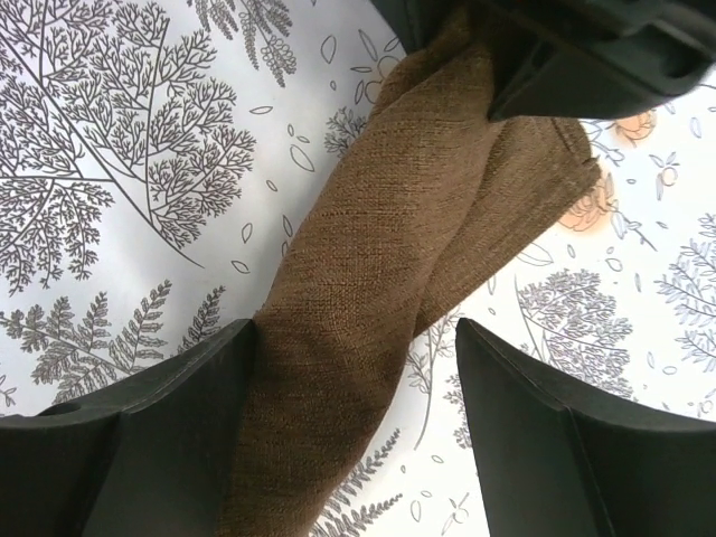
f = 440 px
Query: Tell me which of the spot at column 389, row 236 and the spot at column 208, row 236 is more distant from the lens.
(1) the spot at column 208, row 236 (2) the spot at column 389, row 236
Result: 1
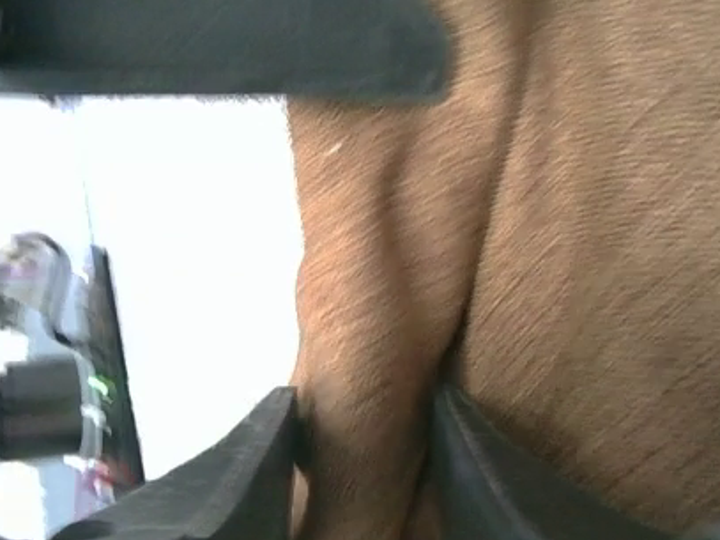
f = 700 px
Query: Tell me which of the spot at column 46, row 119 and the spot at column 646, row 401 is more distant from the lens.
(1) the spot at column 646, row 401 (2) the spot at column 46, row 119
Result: 2
